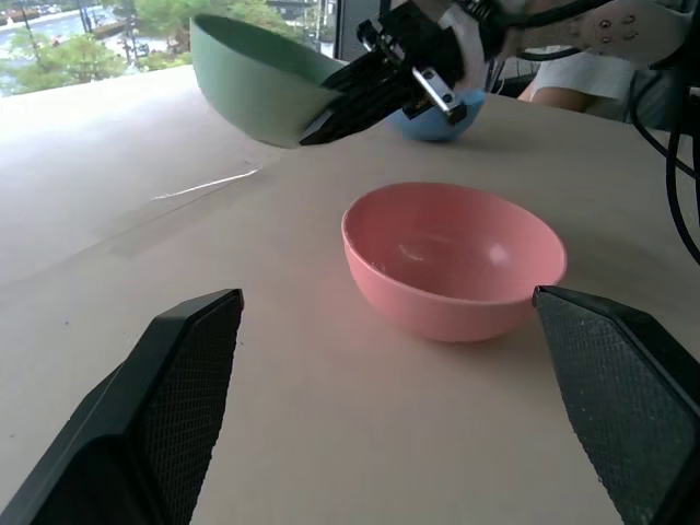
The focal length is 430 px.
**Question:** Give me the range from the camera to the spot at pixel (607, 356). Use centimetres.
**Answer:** 7.4 centimetres, roughly.

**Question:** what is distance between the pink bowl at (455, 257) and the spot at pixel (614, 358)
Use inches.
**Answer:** Close to 9.7 inches.

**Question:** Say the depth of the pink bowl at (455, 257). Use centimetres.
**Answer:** Roughly 31.5 centimetres.

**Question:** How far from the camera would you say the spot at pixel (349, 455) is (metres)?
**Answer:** It's roughly 0.200 metres from the lens.

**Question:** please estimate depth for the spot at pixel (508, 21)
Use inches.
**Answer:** The camera is 11.1 inches from the spot at pixel (508, 21).

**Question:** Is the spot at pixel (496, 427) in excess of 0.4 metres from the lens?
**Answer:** no

